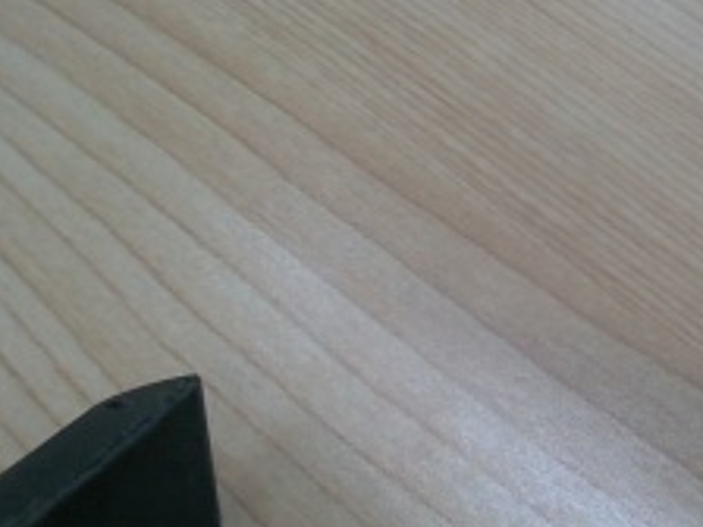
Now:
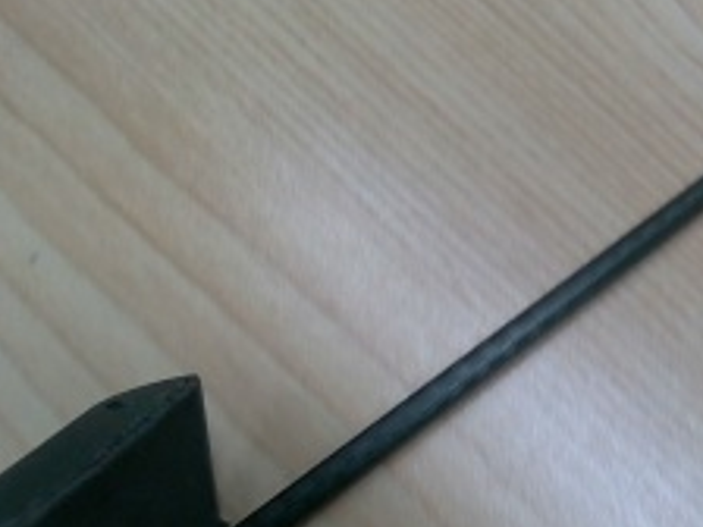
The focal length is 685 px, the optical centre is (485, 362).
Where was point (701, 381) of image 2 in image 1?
[485, 83]
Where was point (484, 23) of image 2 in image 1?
out of view
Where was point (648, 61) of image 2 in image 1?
out of view
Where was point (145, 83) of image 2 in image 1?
out of view
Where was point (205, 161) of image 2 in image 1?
out of view
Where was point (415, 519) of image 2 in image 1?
[262, 171]
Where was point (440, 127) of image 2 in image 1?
out of view
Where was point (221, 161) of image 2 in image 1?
out of view
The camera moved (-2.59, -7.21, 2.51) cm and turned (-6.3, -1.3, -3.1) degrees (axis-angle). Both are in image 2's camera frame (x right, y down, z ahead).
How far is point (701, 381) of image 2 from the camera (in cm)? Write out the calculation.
Match in image 1: (485, 83)
Lens distortion: small
Without the rotation = (485, 83) rotated by (6.3, 1.3, 3.1) degrees = (519, -9)
Parallax in y = -9 - 381 = -390 px
Pixels from centre = -9 - 362 = -371 px
Depth = (focal length * move down - pixels from centre * move ahead) / parallax = (685 * (-7.21) - (-371) * 2.51) / (-390) = (-4938.85 - (-931.21)) / (-390) = -4007.64 / (-390) = 10.3 cm
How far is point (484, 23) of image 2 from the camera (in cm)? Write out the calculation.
Match in image 1: out of view, so can't triangulate
Depth ≈ 12.7 cm
